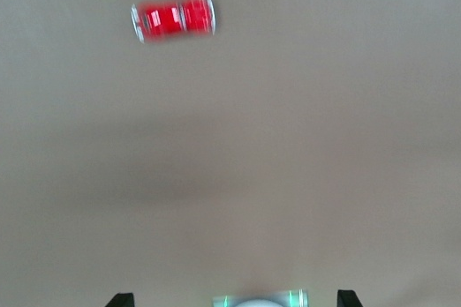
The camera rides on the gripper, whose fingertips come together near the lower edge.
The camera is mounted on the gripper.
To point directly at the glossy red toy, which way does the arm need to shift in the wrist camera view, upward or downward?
up
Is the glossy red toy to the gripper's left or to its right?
left
